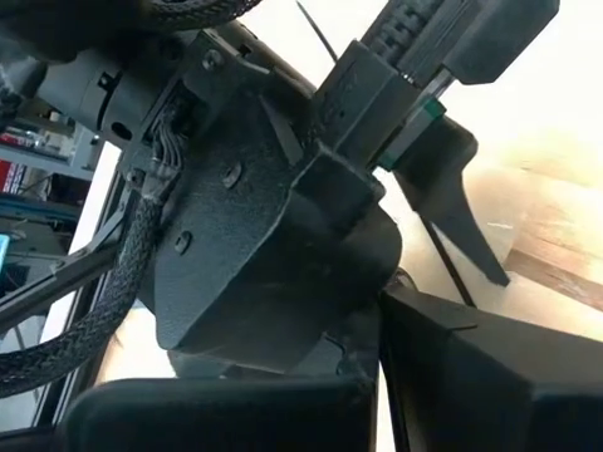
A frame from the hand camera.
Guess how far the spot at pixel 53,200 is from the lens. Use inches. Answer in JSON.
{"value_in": 90.8}
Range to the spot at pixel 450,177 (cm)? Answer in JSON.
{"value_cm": 16.2}
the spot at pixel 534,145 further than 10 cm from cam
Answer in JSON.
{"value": true}
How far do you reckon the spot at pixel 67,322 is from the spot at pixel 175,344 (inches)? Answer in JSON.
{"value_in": 17.7}
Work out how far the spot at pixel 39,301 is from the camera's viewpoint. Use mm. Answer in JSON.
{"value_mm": 393}
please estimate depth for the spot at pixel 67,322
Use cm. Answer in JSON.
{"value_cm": 48.0}
